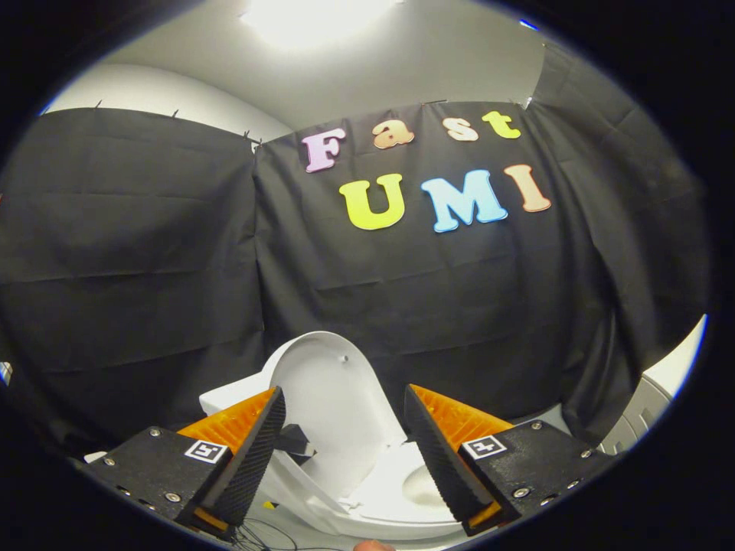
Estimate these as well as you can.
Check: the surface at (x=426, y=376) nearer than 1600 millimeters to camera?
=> yes
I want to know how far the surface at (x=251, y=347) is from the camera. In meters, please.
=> 0.98 meters, roughly.
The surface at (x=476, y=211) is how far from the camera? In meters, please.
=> That's 1.06 meters.
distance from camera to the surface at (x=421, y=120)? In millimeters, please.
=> 1226 millimeters or so.
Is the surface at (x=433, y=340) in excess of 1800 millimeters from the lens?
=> no
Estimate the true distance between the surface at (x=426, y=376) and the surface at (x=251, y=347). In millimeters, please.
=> Roughly 792 millimeters.
